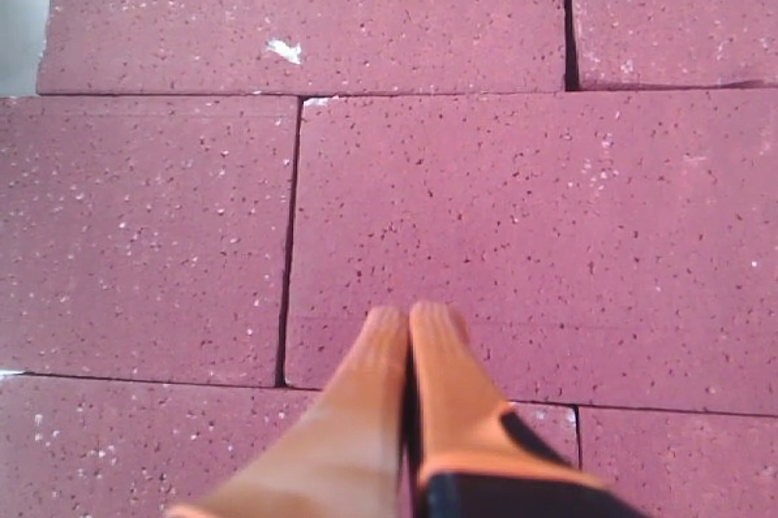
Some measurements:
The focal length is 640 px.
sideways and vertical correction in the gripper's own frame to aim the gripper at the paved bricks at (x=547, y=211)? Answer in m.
Right by 0.053 m and down by 0.025 m.
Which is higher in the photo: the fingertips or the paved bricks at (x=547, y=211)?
The paved bricks at (x=547, y=211).
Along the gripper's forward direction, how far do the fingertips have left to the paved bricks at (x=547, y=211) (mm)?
Approximately 127 mm.
